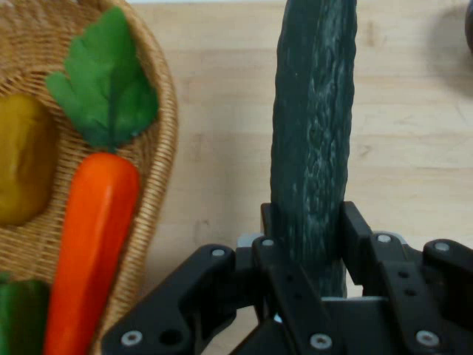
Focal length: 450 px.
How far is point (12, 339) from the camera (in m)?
0.276
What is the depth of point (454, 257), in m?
0.143
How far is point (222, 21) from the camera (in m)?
0.391
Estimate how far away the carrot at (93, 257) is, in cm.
29.2
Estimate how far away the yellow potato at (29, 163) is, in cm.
31.8
